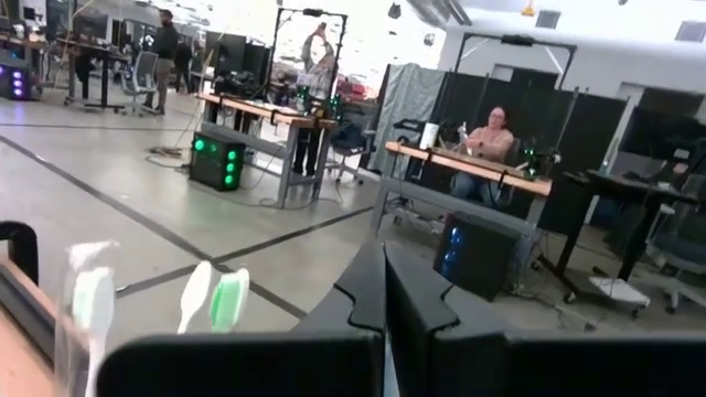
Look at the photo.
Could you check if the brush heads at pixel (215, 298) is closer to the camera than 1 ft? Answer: Yes
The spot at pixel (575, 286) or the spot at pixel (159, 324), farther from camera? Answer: The spot at pixel (575, 286)
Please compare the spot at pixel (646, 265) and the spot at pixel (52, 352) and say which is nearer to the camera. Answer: The spot at pixel (52, 352)
